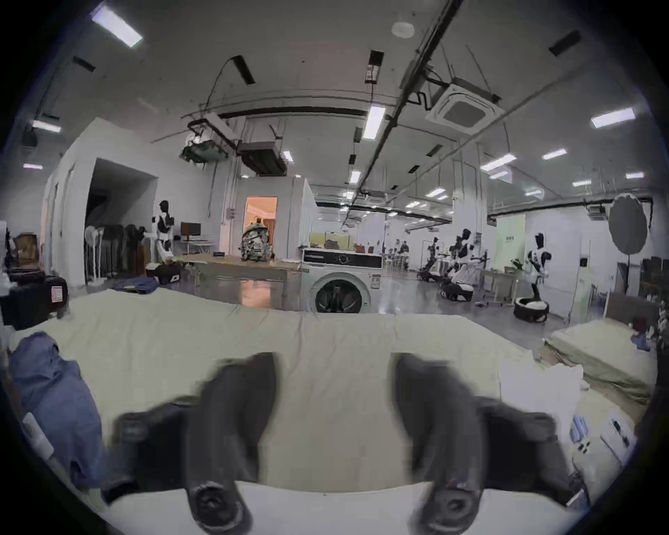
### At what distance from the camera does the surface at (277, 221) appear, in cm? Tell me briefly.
The estimated depth of the surface at (277, 221) from the camera is 620.0 centimeters.

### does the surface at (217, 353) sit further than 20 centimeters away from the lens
Yes

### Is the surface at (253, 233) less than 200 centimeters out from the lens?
Yes

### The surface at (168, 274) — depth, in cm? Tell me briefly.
The surface at (168, 274) sits 277.6 centimeters from the camera.

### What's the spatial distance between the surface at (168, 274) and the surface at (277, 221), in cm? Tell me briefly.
The distance of the surface at (168, 274) from the surface at (277, 221) is about 397.1 centimeters.

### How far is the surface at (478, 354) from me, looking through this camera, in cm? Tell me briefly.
The camera sees the surface at (478, 354) at a depth of 50.7 centimeters.

